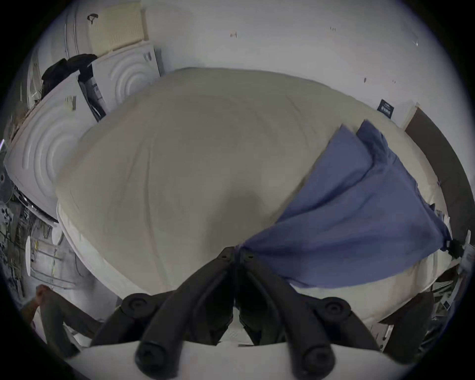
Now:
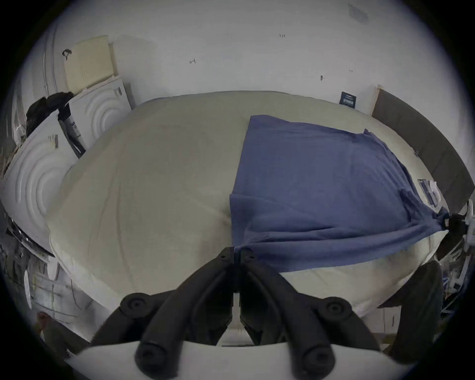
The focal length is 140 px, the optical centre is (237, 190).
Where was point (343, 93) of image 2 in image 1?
[382, 100]
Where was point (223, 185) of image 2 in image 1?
[281, 178]
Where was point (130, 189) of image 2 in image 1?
[163, 163]
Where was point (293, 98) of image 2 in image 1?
[335, 94]
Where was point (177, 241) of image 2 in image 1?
[228, 238]
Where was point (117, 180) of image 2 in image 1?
[144, 150]
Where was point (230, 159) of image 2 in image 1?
[287, 148]
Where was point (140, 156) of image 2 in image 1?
[175, 125]
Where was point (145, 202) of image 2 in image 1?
[184, 183]
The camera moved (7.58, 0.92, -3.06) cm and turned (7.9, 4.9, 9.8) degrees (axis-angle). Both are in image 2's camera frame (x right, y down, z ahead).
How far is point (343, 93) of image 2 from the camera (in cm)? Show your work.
Same point in image 1: (382, 100)
Lens distortion: too large to triangulate
Depth by eye: about 76.4 cm
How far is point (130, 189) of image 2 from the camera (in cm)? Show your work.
Same point in image 1: (163, 163)
Lens distortion: too large to triangulate
Depth by eye: about 25.2 cm
